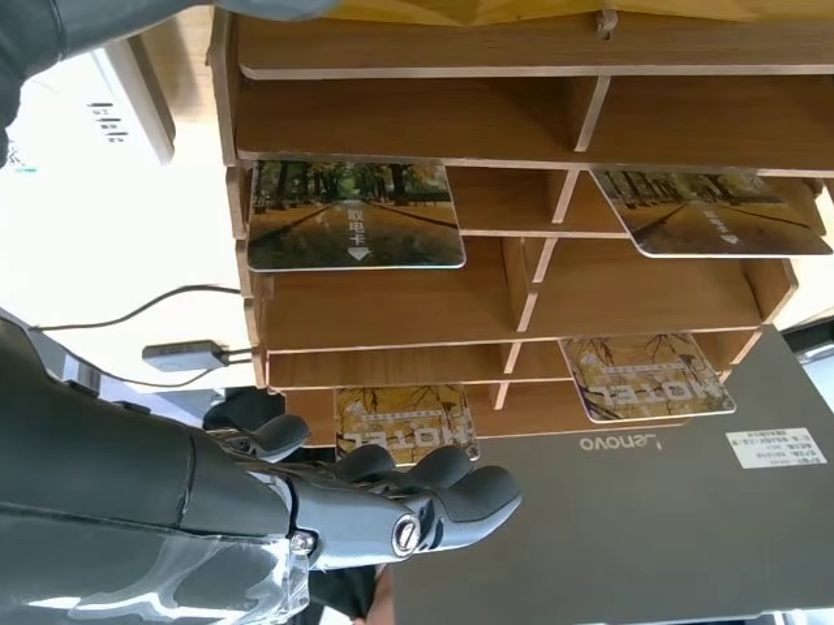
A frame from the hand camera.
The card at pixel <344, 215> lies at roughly 5.6 in from the camera.
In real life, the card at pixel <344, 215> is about 2.1 in long.
